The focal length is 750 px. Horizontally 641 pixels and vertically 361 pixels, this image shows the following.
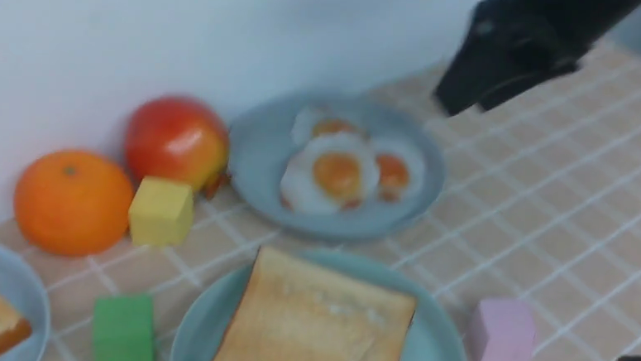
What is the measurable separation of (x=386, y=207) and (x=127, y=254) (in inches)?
8.42

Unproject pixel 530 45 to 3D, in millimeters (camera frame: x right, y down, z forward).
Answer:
(131, -84, 463)

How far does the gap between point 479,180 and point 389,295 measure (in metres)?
0.223

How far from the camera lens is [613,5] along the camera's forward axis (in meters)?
0.437

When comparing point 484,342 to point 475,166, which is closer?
point 484,342

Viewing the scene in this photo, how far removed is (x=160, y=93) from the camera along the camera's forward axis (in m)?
0.596

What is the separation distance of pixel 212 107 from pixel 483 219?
0.251 metres

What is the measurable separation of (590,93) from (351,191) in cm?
36.4

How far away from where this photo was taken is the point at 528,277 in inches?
23.19

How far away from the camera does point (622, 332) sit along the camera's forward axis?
55.1cm

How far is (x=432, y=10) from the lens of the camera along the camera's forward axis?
752 millimetres

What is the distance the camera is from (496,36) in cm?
46.2

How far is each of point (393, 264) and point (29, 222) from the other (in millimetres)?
263

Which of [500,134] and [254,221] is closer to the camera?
[254,221]

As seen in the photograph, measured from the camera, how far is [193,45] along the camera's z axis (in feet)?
1.938

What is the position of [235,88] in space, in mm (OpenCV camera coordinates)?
(-71, -77, 642)

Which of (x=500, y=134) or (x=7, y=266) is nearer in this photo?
(x=7, y=266)

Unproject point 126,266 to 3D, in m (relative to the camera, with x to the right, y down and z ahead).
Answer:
(-0.138, 0.061, 0.541)

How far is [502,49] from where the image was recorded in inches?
18.38

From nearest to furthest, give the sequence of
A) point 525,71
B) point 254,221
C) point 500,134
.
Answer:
1. point 525,71
2. point 254,221
3. point 500,134

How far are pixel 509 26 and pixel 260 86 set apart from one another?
0.866 ft

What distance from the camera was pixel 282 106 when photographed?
688 millimetres

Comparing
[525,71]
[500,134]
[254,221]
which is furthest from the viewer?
[500,134]
